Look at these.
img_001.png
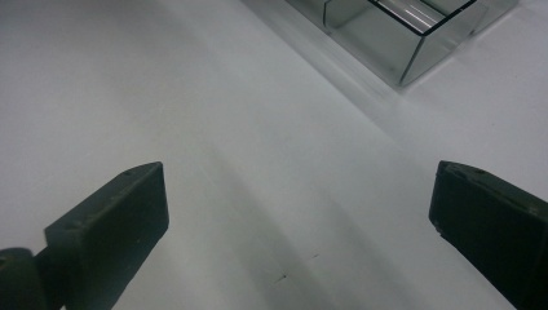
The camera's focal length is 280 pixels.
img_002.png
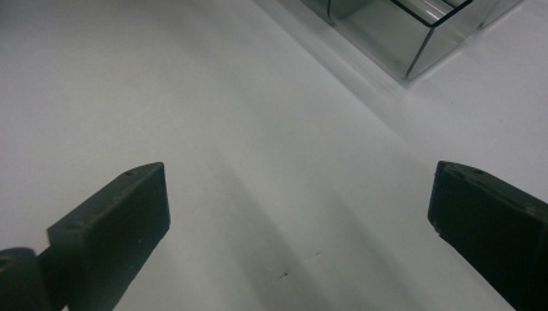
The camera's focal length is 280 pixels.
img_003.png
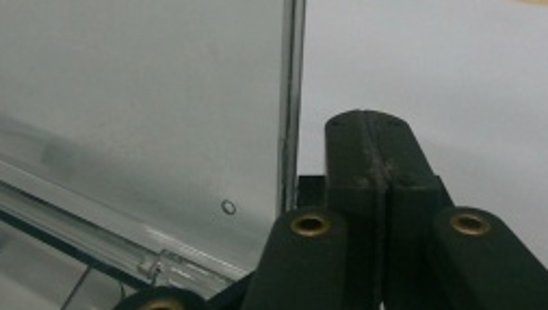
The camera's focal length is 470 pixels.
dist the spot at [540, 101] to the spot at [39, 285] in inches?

Straight line: 7.0 in.

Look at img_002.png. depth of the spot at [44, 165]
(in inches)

I'd estimate 6.3 in.

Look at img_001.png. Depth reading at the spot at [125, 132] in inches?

6.6 in from the camera.

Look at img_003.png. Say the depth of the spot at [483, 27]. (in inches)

6.6 in.

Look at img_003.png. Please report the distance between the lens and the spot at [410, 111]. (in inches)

About 6.3 in.

